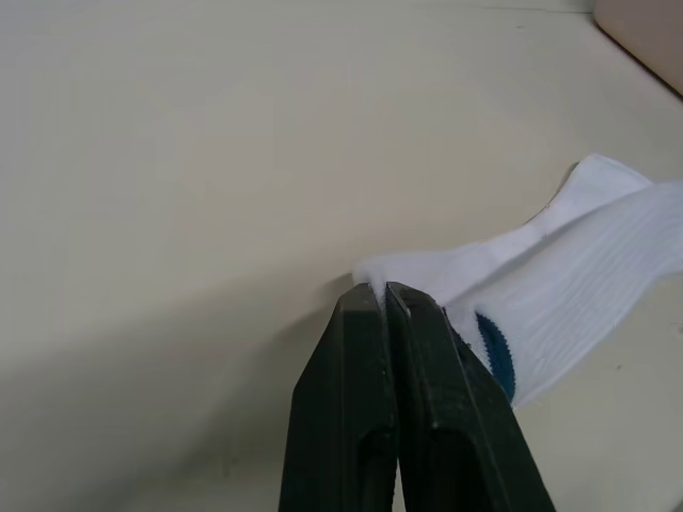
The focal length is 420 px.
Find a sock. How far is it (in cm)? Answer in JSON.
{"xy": [558, 331], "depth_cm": 12.3}
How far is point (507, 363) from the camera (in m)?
0.105
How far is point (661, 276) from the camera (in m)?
0.162
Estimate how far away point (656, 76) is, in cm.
33.5
